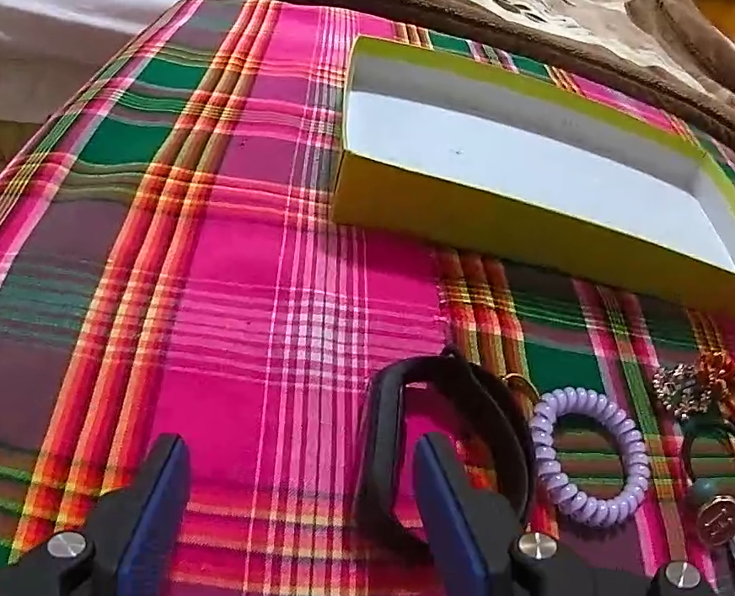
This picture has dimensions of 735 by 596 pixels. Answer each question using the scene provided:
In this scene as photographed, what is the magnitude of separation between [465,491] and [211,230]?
0.143 m

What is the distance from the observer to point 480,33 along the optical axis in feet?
1.746

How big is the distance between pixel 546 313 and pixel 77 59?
525mm

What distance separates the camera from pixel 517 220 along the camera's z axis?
206mm

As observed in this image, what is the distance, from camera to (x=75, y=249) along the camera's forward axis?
0.171 metres

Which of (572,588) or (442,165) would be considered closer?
(572,588)

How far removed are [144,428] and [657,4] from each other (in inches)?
71.24

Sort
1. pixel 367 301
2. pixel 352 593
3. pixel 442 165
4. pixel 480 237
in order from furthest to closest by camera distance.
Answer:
pixel 442 165
pixel 480 237
pixel 367 301
pixel 352 593

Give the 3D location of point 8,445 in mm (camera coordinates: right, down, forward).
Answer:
(-101, 43, 118)

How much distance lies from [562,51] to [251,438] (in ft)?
1.947

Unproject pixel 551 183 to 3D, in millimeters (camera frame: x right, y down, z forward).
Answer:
(107, -65, 280)

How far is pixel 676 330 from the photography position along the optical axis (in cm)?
22.9

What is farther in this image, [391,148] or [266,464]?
[391,148]

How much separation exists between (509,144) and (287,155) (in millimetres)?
141

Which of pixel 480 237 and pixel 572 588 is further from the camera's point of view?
pixel 480 237

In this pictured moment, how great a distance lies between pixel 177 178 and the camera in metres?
0.211

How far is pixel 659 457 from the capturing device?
17.6 cm

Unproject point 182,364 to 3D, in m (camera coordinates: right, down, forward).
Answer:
(-0.057, 0.021, 0.154)

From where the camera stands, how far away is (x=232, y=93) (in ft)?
0.893

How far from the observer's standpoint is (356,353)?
17.3 cm

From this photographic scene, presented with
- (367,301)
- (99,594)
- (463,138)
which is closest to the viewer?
(99,594)

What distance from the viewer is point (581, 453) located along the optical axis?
0.169 meters

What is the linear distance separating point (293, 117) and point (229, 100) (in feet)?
0.125
